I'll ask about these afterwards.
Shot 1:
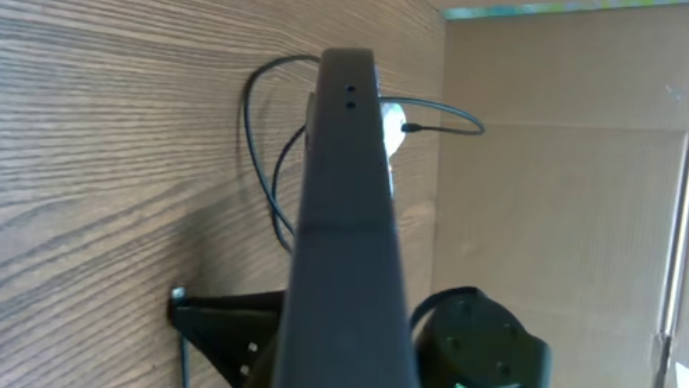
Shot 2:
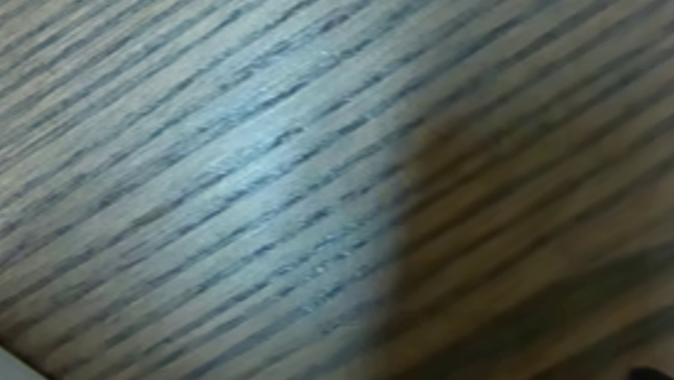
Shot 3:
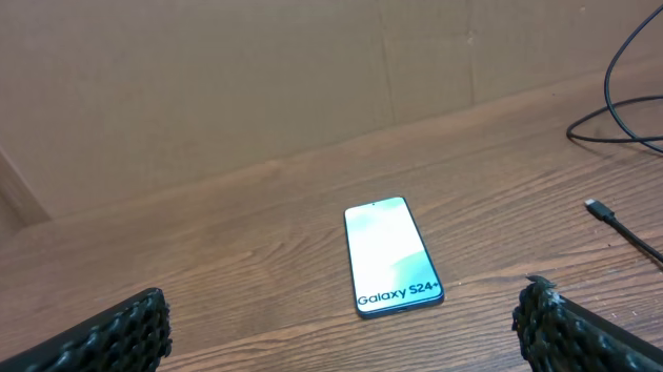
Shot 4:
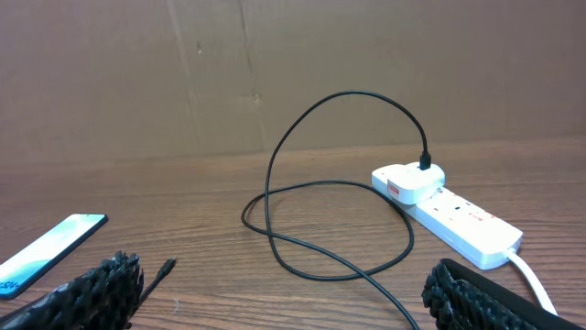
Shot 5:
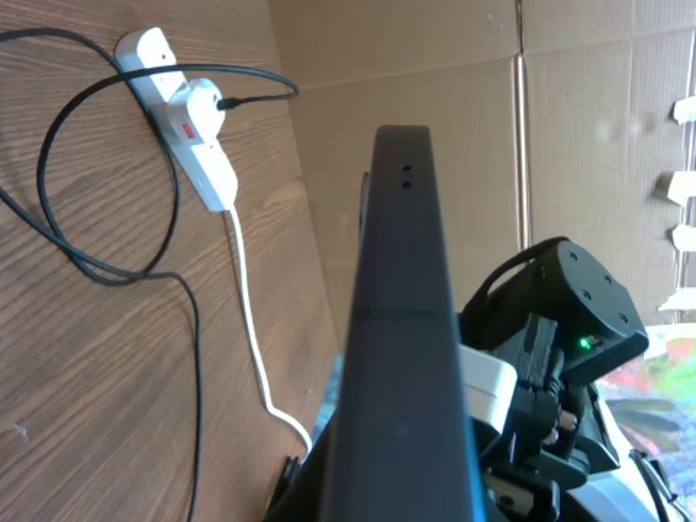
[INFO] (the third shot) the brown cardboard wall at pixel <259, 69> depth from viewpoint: 56.5 cm.
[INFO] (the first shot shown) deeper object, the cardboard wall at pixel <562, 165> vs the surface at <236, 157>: The cardboard wall at pixel <562, 165>.
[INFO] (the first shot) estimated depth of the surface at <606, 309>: 94.0 cm.
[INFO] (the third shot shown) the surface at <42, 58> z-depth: 52.7 cm.
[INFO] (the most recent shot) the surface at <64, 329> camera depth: 35.0 cm.
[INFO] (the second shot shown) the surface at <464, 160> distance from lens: 12.0 cm.
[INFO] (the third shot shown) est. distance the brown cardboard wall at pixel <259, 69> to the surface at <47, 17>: 31.3 cm.
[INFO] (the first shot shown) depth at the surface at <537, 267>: 98.1 cm.
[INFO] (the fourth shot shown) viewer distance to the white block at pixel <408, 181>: 37.9 cm.
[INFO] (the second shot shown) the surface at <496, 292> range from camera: 12.0 cm.
